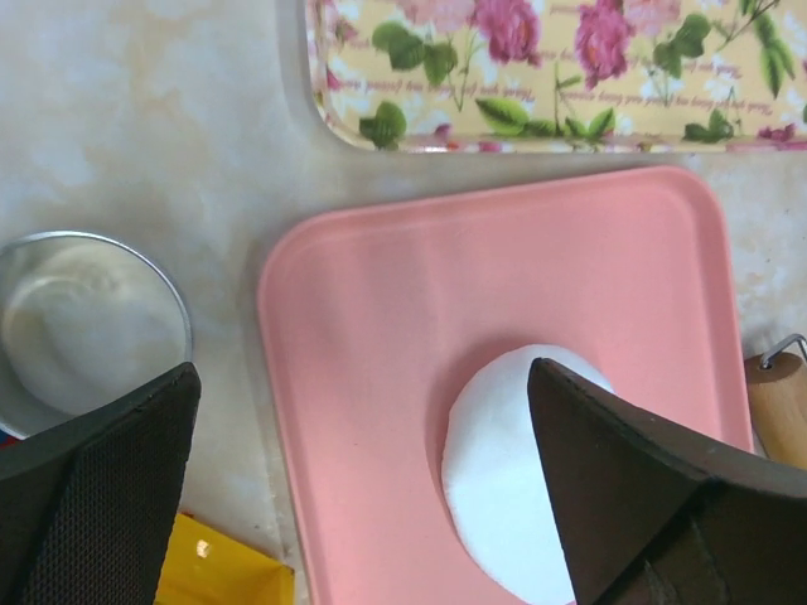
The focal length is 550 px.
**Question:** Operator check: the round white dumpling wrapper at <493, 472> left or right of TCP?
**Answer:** right

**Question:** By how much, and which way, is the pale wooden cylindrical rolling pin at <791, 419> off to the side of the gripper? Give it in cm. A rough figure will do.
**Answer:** right: 20

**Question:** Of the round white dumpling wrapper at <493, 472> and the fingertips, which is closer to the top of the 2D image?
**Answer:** the fingertips

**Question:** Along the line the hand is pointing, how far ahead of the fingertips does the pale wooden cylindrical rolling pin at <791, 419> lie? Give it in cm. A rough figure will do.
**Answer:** 4

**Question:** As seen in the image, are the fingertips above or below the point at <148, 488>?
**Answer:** above

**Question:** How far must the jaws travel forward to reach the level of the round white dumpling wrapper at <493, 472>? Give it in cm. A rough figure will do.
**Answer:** 1

